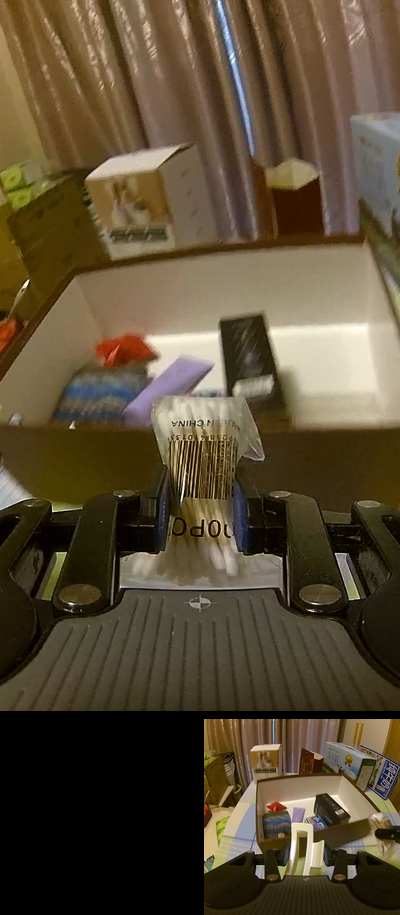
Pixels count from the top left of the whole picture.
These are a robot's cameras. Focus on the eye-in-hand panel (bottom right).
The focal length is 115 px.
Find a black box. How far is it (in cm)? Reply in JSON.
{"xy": [330, 809], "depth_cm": 33.6}
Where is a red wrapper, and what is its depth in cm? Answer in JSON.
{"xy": [275, 806], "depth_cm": 39.3}
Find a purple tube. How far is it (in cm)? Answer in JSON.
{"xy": [298, 814], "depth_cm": 39.0}
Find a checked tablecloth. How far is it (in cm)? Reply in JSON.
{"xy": [236, 842], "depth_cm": 31.7}
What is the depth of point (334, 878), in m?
0.060
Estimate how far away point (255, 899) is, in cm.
4.0
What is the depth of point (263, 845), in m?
0.208
